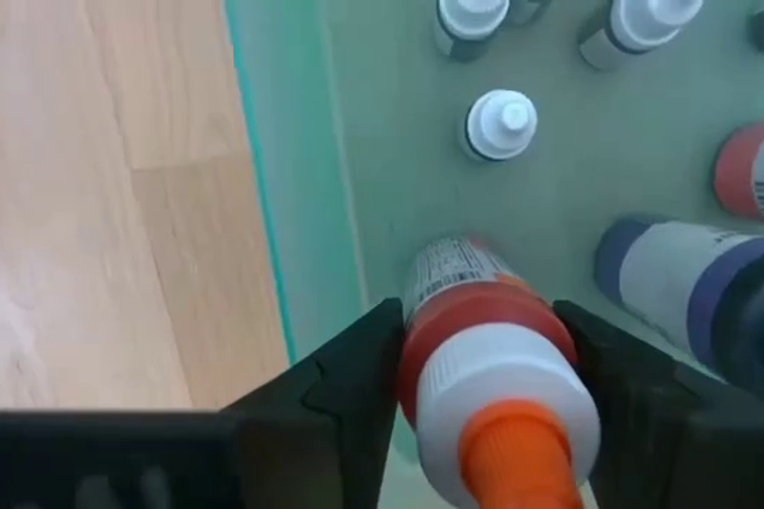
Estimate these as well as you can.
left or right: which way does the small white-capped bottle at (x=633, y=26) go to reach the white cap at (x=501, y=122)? left
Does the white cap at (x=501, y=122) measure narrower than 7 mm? no
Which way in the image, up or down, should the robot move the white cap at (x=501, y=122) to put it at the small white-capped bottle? up
